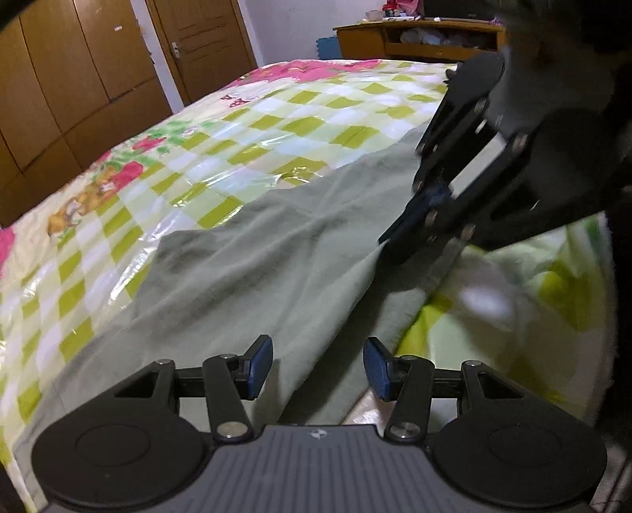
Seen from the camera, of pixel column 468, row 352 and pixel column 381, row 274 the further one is pixel column 381, row 274.
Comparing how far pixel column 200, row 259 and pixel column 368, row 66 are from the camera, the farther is pixel column 368, row 66.
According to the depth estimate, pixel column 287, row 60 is 2436 mm from the camera.
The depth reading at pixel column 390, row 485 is 43 mm.
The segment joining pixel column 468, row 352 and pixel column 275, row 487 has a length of 153 mm.
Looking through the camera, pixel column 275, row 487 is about 43 mm away.
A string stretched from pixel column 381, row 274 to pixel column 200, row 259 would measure 164 mm.
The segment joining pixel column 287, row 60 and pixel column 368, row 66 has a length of 2225 mm.
